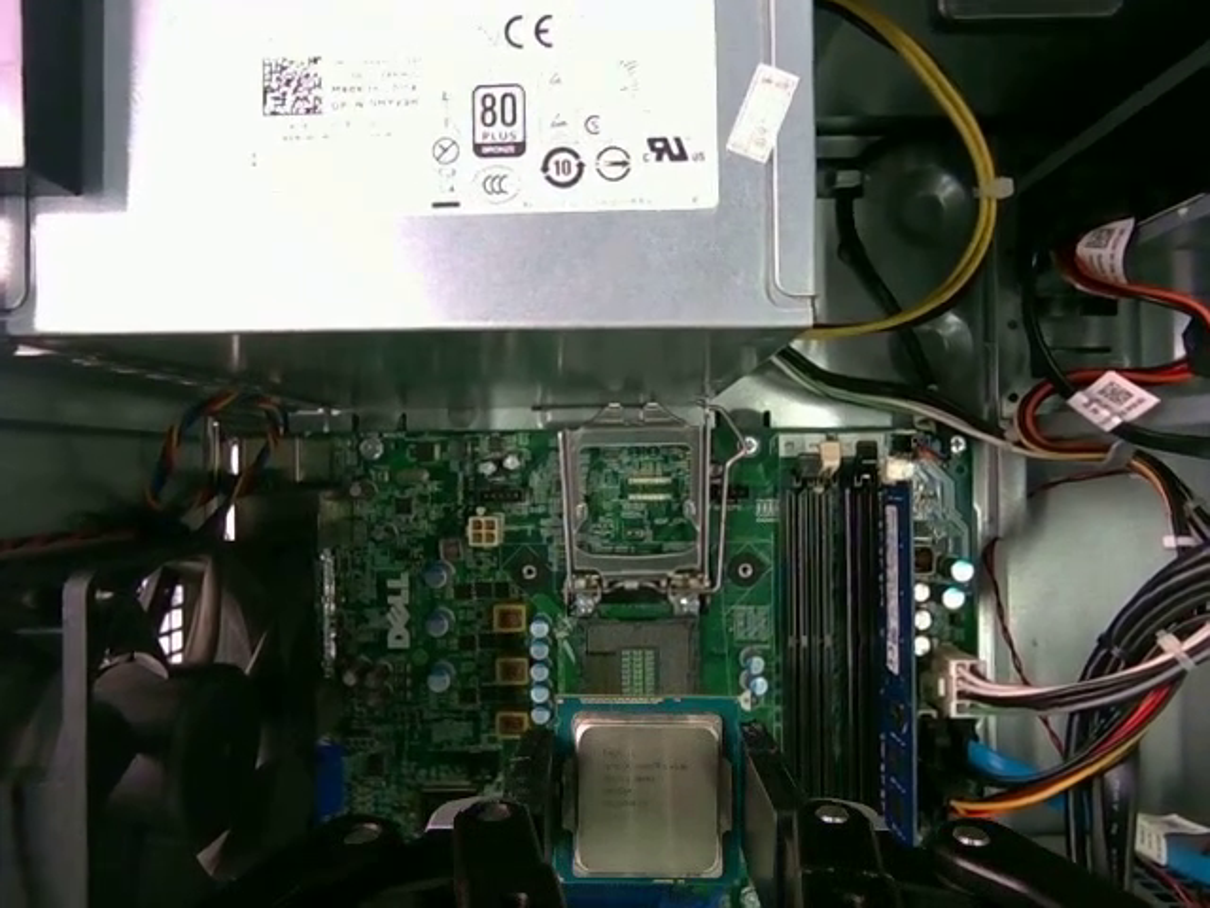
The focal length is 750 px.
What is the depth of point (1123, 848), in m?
0.204
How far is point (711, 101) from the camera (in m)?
0.121
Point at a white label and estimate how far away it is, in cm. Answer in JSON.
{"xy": [456, 104], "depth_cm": 12.1}
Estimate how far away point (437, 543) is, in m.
0.262
